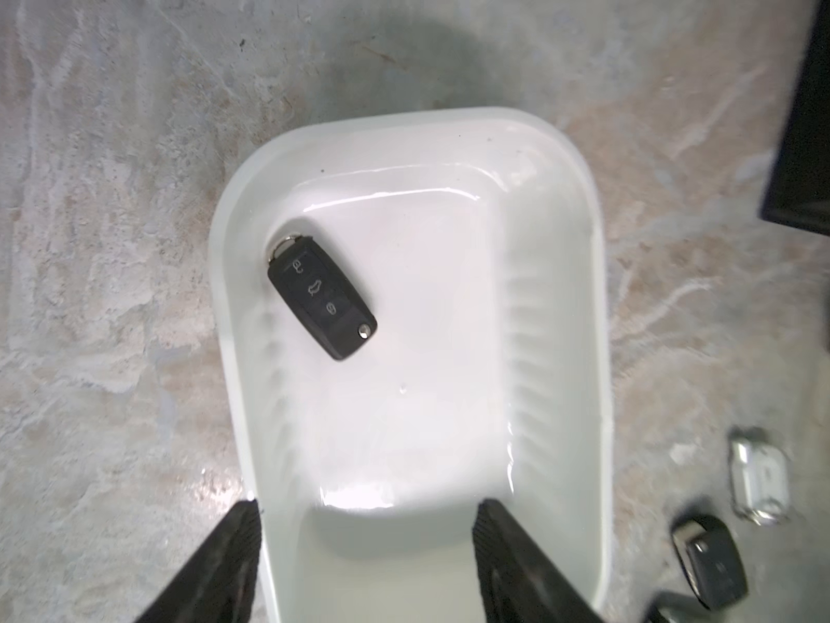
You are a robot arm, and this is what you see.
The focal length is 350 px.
Q1. what's the side-to-side gap from the fingers to the storage box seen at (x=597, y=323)
Roughly is fine. Tell me briefly.
A1. 11 centimeters right.

Q2. How far should the end effector advance along its axis to be level with the storage box? Roughly is fine. Tell me briefly.
A2. Close to 8 centimeters.

Q3. camera view, up or down, to get the fingers pointed at the storage box
Tell me briefly.
A3. Go up to aim at the storage box.

